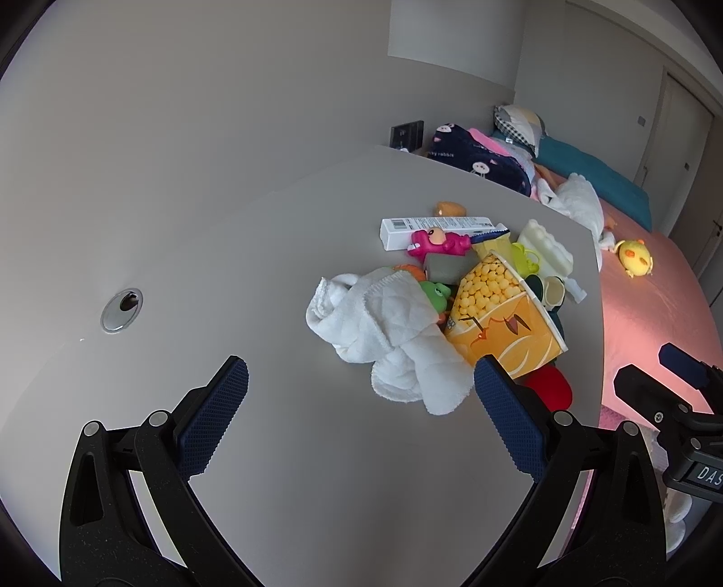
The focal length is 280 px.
Input: Taking depth into account, what's the distance between the point at 438,394 and the point at 530,284? In inches, please. Reply in plain English.
Output: 5.7 inches
Input: Is it the point at 530,284 or the point at 535,352 that's closer to the camera? Reply in plain English.
Output: The point at 535,352 is nearer.
Input: What's the depth to the point at 417,163? In inches, please. Reply in plain English.
Output: It's 19.7 inches away.
Input: I need to know: is the point at 446,154 over 20 inches from the camera?
Output: Yes.
Input: If you measured from the camera, would the point at 438,394 or the point at 210,303 be closer? Reply in plain English.
Output: That would be the point at 438,394.
